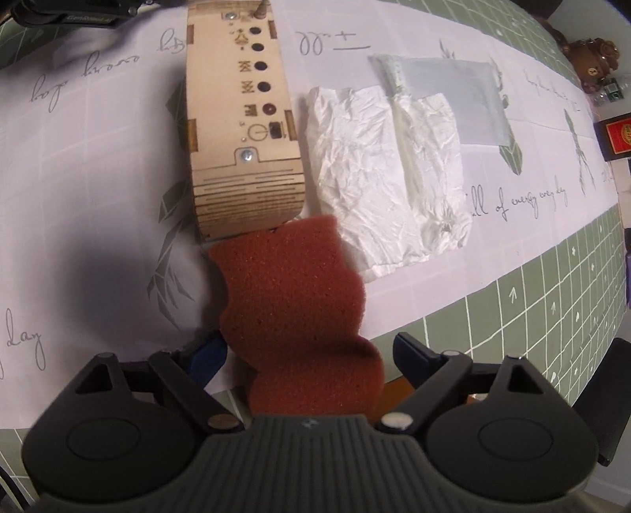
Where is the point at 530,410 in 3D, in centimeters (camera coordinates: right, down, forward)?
(5.2, 3.4, 4.9)

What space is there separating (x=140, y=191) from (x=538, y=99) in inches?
19.48

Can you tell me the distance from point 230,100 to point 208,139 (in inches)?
0.71

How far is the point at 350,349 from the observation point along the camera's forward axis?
148mm

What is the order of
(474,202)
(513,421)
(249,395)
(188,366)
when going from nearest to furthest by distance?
(513,421) → (188,366) → (249,395) → (474,202)

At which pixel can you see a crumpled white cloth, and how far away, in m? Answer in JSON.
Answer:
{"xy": [375, 177], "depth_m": 0.165}

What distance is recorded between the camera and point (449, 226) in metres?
0.177

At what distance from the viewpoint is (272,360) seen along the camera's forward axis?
13.7 centimetres

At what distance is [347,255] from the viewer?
0.154 metres

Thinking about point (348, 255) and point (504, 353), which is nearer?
point (348, 255)

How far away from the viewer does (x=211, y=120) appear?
0.090 metres

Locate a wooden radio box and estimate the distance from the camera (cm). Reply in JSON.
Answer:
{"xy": [245, 157], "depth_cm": 9.4}

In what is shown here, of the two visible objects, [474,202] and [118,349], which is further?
[474,202]

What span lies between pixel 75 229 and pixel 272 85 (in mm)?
140

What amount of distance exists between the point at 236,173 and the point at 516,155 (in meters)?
0.306

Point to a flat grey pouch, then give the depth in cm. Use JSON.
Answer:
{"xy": [465, 91], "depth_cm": 22.6}

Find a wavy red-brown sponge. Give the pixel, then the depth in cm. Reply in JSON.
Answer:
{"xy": [292, 284], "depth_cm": 13.9}

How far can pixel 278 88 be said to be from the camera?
0.097 meters

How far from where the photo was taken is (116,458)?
0.039 metres

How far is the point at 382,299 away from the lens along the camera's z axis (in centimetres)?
19.2

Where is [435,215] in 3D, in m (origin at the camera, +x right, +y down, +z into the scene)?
(0.079, -0.032, 0.175)
